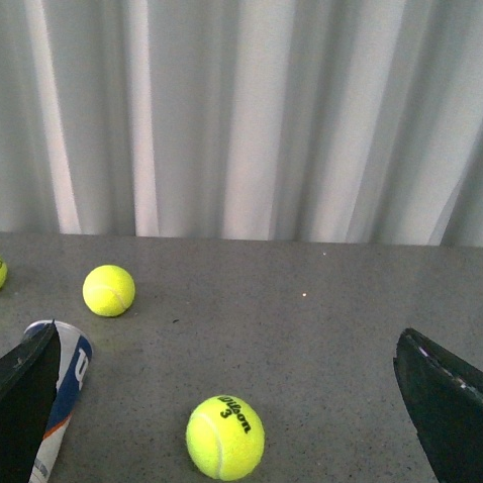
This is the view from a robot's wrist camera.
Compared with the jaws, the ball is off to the right.
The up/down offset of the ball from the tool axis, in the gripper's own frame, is 22.6 centimeters down.
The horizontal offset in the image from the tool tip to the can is 12.7 centimeters left.
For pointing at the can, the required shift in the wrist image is down.
